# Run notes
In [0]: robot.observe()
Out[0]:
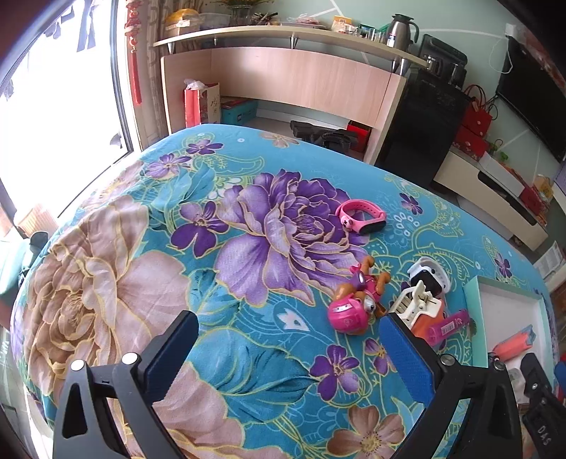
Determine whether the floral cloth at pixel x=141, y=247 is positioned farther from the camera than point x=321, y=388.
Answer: yes
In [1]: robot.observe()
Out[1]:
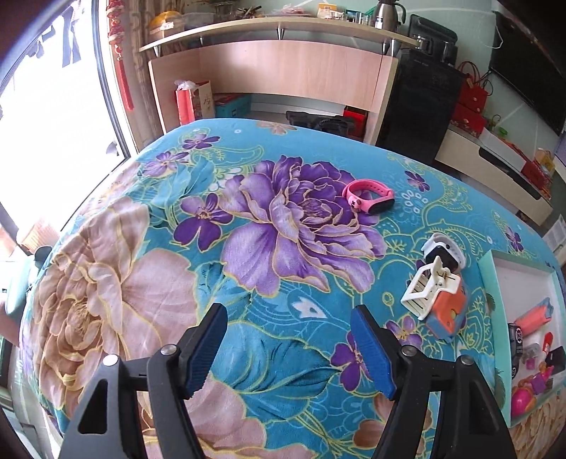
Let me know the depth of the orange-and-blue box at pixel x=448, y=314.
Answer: About 15.5 cm.
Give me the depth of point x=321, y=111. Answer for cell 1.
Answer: The camera is 130.4 cm from point x=321, y=111.
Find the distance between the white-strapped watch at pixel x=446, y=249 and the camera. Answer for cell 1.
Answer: Approximately 18.4 cm.
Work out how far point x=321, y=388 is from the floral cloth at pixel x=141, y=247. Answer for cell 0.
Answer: Around 22.6 cm, point to point.
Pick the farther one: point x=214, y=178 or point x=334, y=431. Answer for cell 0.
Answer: The farther one is point x=214, y=178.
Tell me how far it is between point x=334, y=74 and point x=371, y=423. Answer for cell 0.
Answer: approx 142.7 cm
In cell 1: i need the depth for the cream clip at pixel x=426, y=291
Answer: Close to 15.8 cm.
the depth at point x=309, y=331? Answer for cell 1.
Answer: Around 16.2 cm.
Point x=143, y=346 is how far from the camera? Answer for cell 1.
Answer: Close to 14.1 cm.
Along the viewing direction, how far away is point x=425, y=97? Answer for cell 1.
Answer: 73.0 cm from the camera.
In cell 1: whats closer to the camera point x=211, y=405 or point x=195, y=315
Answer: Point x=211, y=405 is nearer.
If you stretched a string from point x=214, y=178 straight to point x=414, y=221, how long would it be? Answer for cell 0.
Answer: It's about 29.6 cm.
